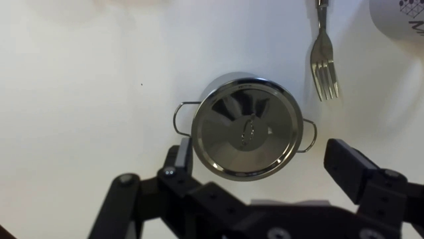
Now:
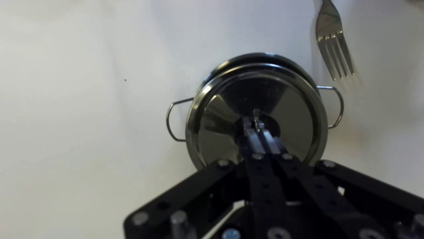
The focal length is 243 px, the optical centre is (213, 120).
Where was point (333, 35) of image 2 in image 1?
[325, 64]
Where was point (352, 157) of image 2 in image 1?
hidden
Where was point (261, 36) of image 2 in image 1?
[263, 55]
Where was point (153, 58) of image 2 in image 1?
[165, 64]
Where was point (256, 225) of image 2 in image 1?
on the gripper
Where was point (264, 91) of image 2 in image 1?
[261, 111]
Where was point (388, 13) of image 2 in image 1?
[373, 48]
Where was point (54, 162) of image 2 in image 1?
[67, 144]
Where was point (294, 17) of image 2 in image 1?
[294, 42]
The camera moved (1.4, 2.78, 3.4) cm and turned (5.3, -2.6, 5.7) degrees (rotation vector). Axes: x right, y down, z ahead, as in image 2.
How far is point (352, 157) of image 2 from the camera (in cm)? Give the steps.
In image 1: hidden, so can't triangulate
Depth ≈ 25.6 cm
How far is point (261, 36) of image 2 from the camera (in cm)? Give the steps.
In image 1: (263, 55)
Lens distortion: small
Without the rotation = (263, 55) rotated by (-5.3, 2.6, -5.7) degrees = (268, 73)
Shift in y = 73 - 36 = 37 px
Pixels from centre = 73 - 120 = -47 px
Depth = (focal length * move down - pixels from centre * move ahead) / shift = (243 * 2.78 - (-47) * 3.4) / 37 = (675.54 - (-159.8)) / 37 = 835.34 / 37 = 22.6 cm
